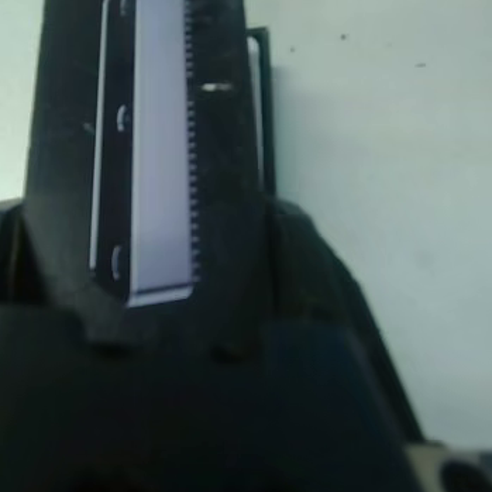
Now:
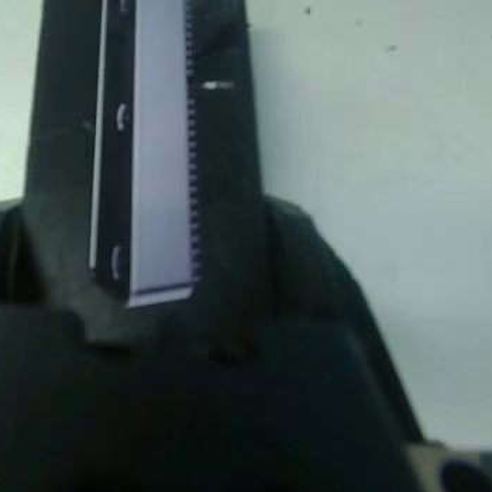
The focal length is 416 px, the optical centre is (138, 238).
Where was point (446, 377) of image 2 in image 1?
[487, 359]
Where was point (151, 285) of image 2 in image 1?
moved
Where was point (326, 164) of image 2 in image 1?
[363, 163]
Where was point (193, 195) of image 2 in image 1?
moved
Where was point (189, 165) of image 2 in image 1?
moved
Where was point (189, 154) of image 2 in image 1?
moved
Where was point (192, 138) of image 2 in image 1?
moved
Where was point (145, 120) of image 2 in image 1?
moved
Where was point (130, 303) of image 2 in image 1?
moved
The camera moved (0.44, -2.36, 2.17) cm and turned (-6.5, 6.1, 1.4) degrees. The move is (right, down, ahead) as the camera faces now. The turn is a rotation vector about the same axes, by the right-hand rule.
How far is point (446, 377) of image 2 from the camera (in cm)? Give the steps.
In image 1: (487, 359)
Lens distortion: small
Without the rotation = (487, 359) rotated by (6.5, -6.1, -1.4) degrees = (413, 295)
Parallax in y = 295 - 377 = -82 px
Pixels from centre = 295 - 238 = 57 px
Depth = (focal length · move down - pixels from centre · move ahead) / parallax = (416 · (-2.36) - 57 · 2.17) / (-82) = (-981.76 - 123.69) / (-82) = -1105.45 / (-82) = 13.5 cm
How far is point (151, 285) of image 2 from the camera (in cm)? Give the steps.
In image 1: it moved, so can't triangulate
Estimated depth ≈ 8.9 cm
